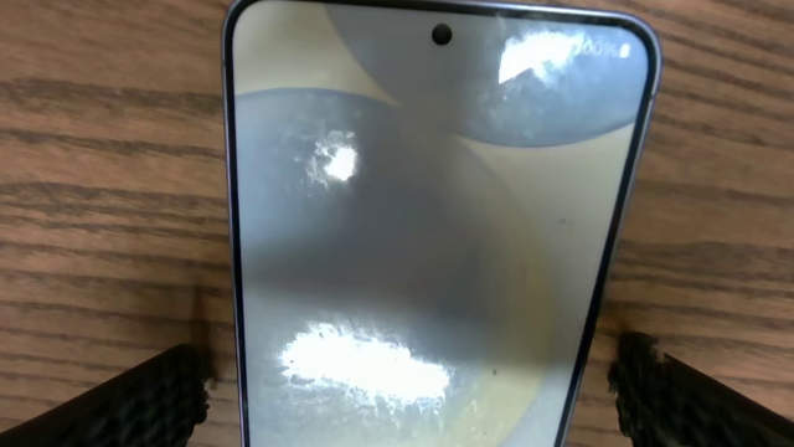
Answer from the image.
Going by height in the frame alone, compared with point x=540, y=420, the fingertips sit higher.
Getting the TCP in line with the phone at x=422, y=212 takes 6mm to the right and 39mm up.
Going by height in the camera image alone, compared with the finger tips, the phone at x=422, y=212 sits higher.
